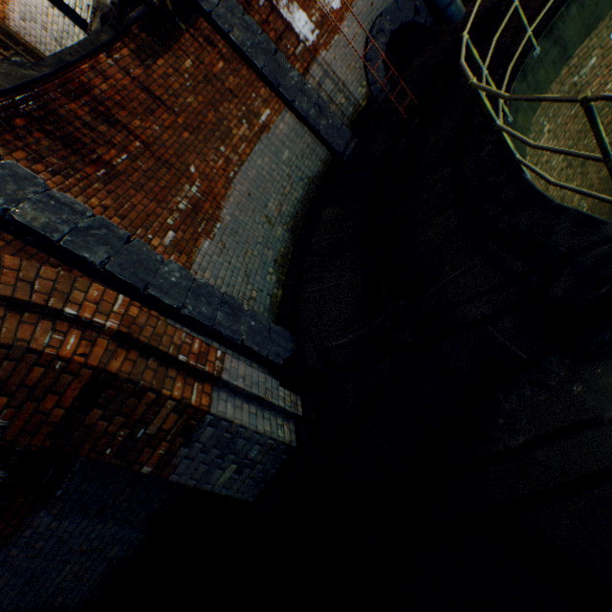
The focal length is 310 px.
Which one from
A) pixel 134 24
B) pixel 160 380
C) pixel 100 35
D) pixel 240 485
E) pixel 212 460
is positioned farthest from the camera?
pixel 134 24

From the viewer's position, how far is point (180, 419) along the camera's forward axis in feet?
9.21

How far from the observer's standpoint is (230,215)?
5.06m

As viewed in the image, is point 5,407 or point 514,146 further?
point 514,146

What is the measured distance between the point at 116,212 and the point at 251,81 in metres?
4.24

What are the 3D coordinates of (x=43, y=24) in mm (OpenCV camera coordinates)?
(-5204, -5583, 6066)

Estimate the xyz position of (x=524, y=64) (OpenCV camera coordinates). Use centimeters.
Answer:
(328, -363, 460)

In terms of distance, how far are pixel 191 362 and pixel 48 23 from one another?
795 cm

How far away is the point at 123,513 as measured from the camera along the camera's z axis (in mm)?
3805

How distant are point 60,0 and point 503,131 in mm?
8058

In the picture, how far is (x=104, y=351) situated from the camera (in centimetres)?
249

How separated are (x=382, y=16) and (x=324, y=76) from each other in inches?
71.6

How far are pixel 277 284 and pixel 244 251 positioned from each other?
0.77 meters

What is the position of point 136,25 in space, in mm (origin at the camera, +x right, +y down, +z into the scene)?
(-2702, -4468, 4871)

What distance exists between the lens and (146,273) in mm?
3139

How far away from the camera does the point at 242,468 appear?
3.23 m

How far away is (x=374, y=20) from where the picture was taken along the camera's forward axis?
694 cm

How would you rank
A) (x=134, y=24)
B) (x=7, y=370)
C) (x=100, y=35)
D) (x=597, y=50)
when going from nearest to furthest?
(x=7, y=370) < (x=100, y=35) < (x=134, y=24) < (x=597, y=50)

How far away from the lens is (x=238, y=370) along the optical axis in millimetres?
3297

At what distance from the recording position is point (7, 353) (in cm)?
208

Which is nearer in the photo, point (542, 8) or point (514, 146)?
point (514, 146)

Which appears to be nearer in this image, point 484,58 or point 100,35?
point 100,35

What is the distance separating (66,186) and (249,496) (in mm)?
3934
